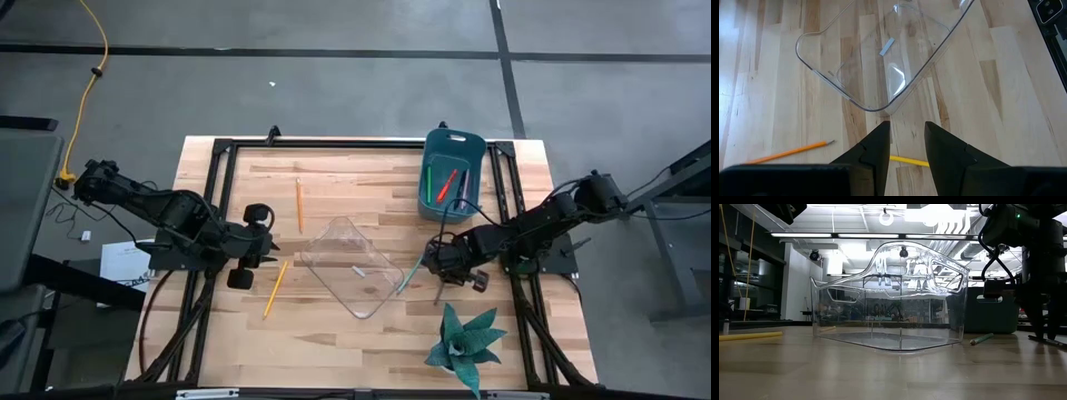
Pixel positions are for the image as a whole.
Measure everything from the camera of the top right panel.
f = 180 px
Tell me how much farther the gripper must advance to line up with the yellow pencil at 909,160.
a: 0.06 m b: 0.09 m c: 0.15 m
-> c
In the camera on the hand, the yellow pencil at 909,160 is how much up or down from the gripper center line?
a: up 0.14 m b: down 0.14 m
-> b
